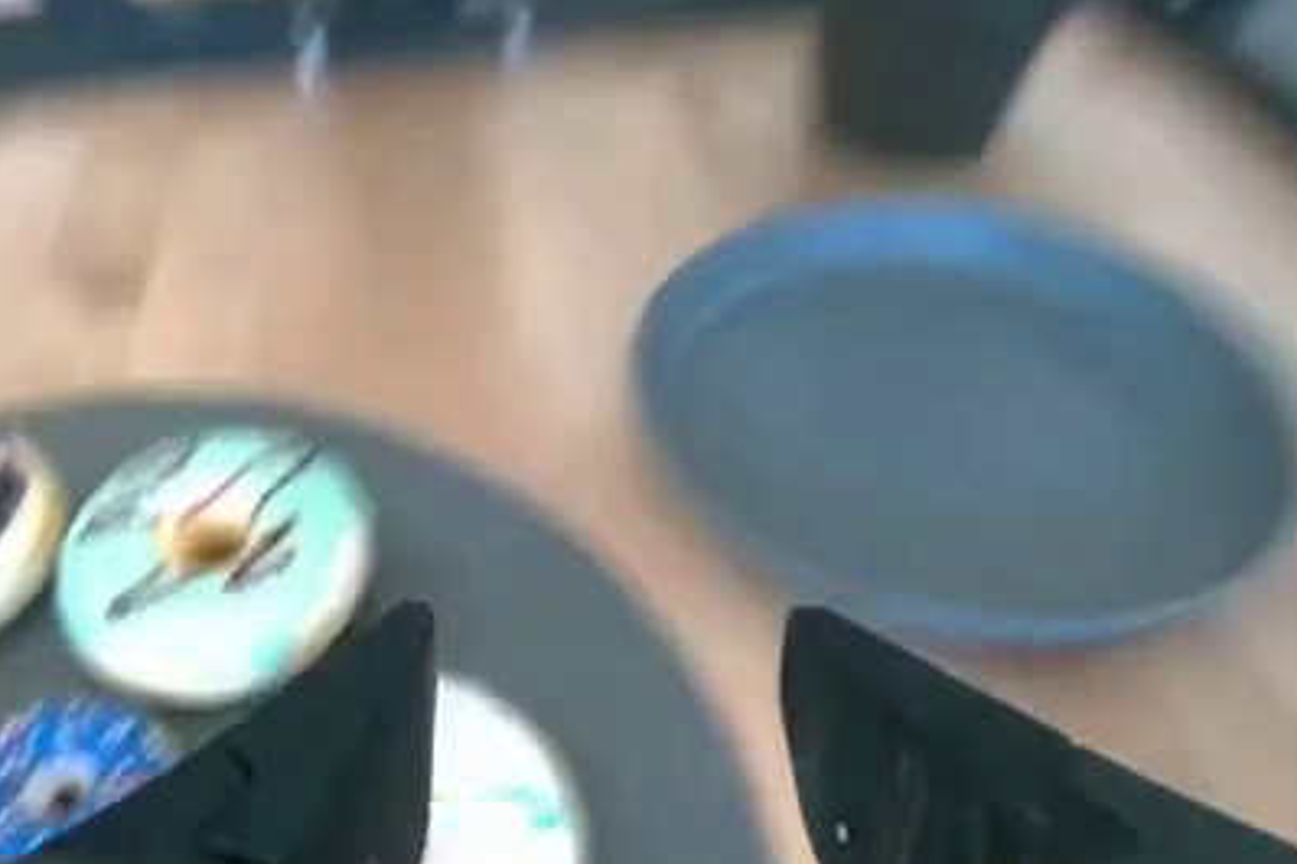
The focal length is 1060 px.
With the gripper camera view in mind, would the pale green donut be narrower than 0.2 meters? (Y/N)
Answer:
Y
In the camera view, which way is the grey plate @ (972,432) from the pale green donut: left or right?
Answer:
right
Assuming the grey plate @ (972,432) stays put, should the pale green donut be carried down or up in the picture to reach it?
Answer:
up
